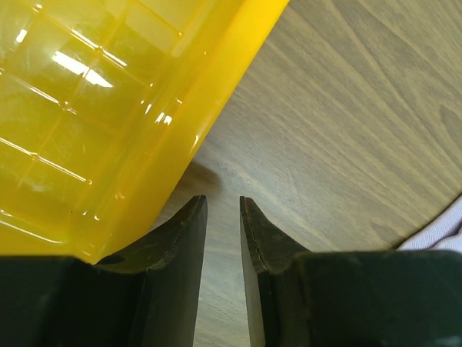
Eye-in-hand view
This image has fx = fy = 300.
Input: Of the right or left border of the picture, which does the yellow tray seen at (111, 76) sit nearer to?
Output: left
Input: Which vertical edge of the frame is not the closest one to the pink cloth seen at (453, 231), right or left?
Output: left
